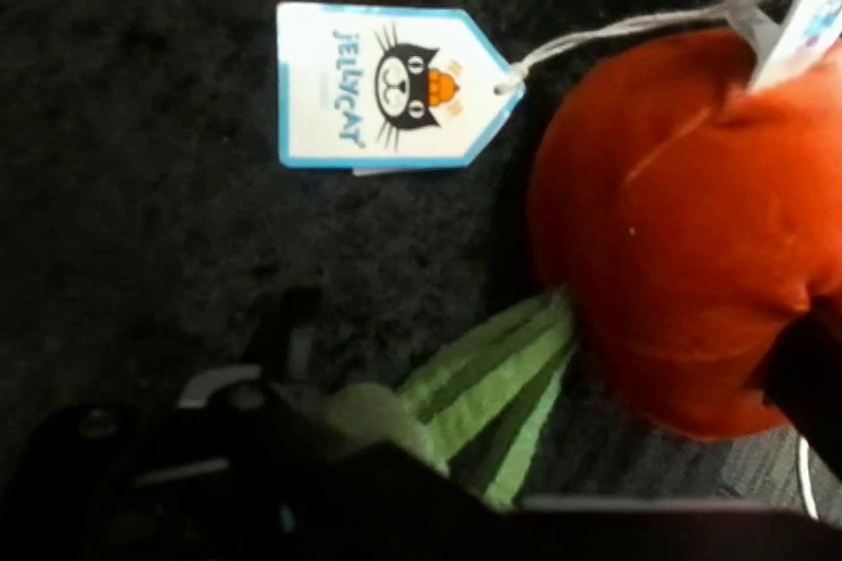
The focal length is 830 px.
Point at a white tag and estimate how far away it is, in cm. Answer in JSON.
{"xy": [378, 88], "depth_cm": 17.6}
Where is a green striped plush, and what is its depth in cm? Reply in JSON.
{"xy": [496, 367], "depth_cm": 17.9}
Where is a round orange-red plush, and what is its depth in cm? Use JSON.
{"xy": [716, 211], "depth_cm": 14.9}
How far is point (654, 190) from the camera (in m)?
0.15
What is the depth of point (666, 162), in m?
0.15
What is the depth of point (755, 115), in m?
0.15
